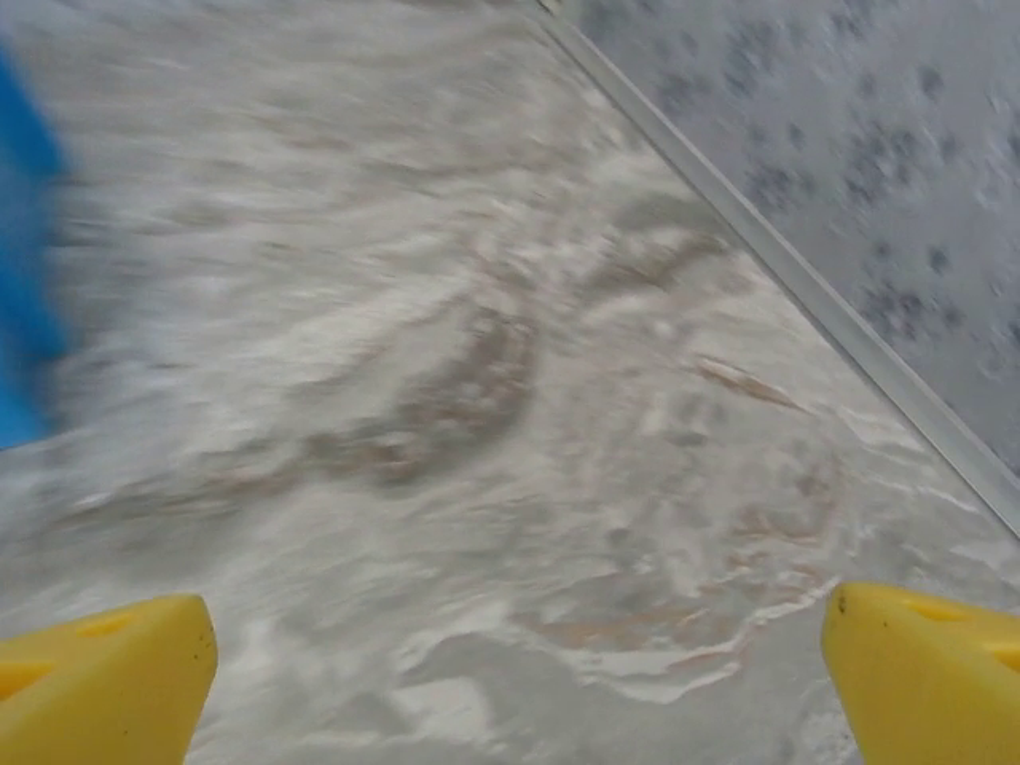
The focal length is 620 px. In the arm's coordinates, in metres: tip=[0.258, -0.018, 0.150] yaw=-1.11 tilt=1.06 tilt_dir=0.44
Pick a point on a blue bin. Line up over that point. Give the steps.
Blue bin: pixel (34, 338)
Where the gripper would land: (508, 732)
Gap right in the picture: about -0.205 m
Gap up in the picture: about 0.150 m
Picture right, in the arm's axes = (cos(yaw), sin(yaw)) = (cos(-1.11), sin(-1.11)) = (0.445, -0.896)
Picture up, in the arm's axes = (-sin(yaw), cos(yaw)) = (0.896, 0.445)
Move = gap right * picture right + gap up * picture up = -0.205 * (0.445, -0.896) + 0.150 * (0.896, 0.445) = (0.043, 0.250) m
Goal = tip + move = (0.258, -0.018) + (0.043, 0.250) = (0.301, 0.232) m
Length of the move = sqrt(0.043^2 + 0.250^2) = 0.254 m
Lined up to begin with (within 0.02 m)? 0.254 >= 0.02, so no
